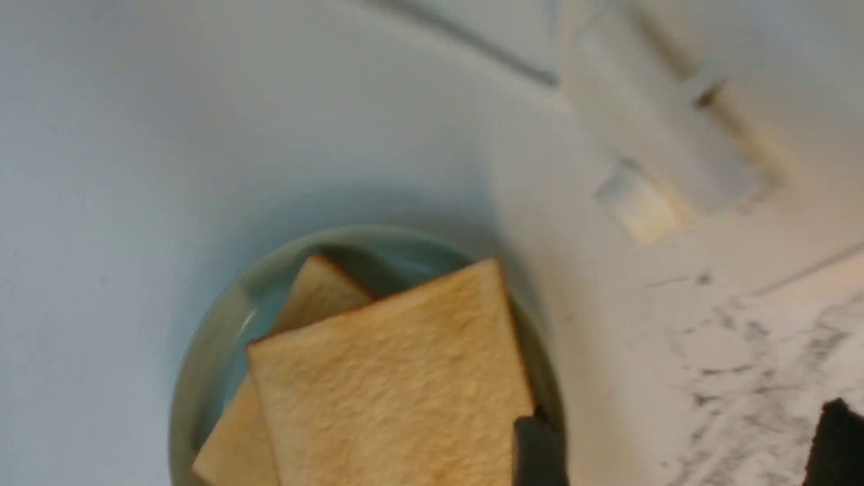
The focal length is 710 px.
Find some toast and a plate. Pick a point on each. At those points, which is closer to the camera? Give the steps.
Toast: at (393, 382), depth ≈ 29.7 cm
Plate: at (393, 258), depth ≈ 33.5 cm
Comparison: 29.7 < 33.5
Answer: toast
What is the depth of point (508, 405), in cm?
28.2
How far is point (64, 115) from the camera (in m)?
0.399
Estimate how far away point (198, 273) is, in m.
0.368
